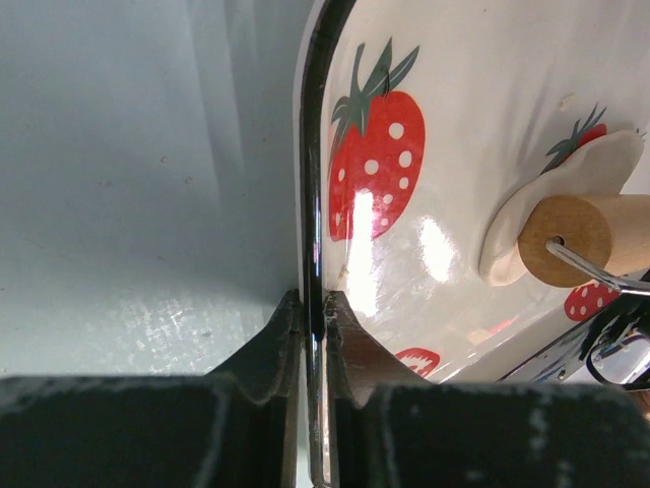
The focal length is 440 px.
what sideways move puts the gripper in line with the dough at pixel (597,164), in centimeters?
13.5 right
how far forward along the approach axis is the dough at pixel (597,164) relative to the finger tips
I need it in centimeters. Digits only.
8.2
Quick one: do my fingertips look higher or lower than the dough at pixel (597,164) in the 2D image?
lower
